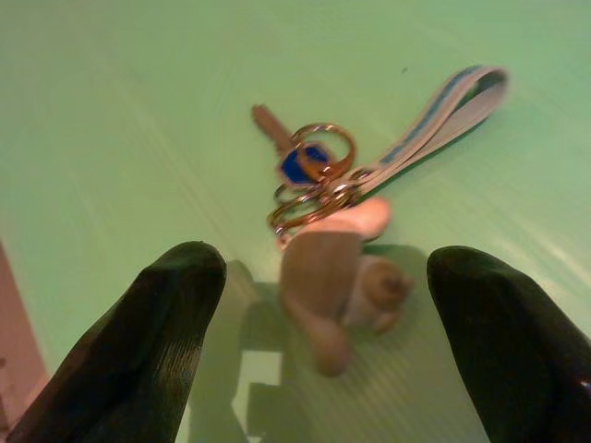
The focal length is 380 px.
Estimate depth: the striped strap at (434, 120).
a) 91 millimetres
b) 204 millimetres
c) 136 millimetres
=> c) 136 millimetres
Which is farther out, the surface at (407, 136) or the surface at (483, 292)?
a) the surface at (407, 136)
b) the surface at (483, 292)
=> a) the surface at (407, 136)
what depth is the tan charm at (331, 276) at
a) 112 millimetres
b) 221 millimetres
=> a) 112 millimetres
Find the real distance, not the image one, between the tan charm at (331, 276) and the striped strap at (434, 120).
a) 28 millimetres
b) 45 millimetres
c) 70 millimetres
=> c) 70 millimetres
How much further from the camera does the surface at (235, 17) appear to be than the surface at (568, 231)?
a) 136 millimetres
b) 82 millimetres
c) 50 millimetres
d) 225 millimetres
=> b) 82 millimetres
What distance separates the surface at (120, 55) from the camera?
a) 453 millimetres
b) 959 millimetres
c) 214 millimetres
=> c) 214 millimetres
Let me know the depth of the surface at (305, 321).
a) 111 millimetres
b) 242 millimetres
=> a) 111 millimetres
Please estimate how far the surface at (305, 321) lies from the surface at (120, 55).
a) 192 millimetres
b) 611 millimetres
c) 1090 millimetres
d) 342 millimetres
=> a) 192 millimetres
